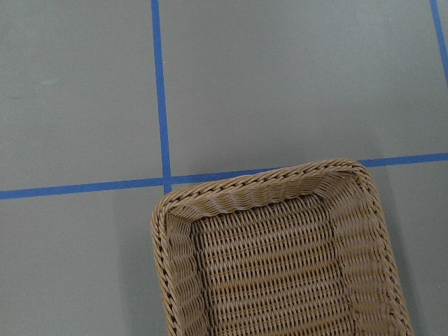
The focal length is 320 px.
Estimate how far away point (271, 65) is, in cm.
45.2
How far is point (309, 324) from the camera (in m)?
0.381
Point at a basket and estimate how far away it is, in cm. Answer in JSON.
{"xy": [281, 251], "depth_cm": 39.2}
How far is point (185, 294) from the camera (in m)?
0.354
